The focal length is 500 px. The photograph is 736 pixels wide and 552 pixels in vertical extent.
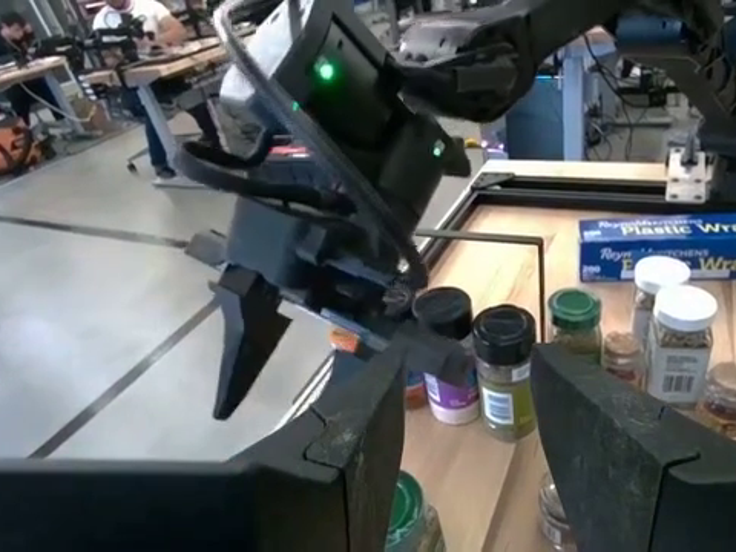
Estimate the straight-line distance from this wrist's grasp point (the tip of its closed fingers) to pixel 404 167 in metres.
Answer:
0.182

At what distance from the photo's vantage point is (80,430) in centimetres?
183.7

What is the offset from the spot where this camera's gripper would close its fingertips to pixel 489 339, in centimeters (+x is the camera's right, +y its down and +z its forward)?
(6.2, 2.4, 22.5)

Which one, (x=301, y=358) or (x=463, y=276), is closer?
(x=463, y=276)

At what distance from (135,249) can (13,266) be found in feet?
2.613

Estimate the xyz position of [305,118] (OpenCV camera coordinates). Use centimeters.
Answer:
(-2.7, -7.0, 22.7)

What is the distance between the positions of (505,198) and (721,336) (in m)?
0.397

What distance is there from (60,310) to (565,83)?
2.623m

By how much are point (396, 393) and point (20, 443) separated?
87.08 inches

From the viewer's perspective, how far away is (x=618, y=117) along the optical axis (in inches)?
111.81

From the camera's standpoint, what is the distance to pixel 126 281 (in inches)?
107.03

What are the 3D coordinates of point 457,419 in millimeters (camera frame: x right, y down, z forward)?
(74, 117, 400)

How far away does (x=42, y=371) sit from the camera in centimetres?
219.3

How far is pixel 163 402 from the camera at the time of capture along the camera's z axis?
1860 millimetres

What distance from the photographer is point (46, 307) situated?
2.664 metres

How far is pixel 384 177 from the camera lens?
0.269 m

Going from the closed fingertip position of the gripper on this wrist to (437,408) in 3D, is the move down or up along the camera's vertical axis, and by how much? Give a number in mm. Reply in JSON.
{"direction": "down", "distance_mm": 89}

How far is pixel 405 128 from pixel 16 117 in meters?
5.858

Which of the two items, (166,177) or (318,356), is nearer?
(318,356)

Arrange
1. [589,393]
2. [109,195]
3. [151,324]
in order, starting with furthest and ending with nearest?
[109,195] > [151,324] > [589,393]

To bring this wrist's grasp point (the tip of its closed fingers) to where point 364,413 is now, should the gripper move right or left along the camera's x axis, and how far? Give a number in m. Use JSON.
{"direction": "left", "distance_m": 0.022}

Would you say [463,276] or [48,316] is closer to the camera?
[463,276]

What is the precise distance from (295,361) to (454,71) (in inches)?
67.02

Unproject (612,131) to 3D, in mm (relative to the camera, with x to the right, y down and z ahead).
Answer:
(1422, -844, 2753)

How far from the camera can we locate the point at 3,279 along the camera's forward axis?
305.7cm

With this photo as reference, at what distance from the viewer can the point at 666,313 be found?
0.370 metres

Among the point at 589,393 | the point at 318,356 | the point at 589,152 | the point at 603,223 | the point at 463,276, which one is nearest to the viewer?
the point at 589,393
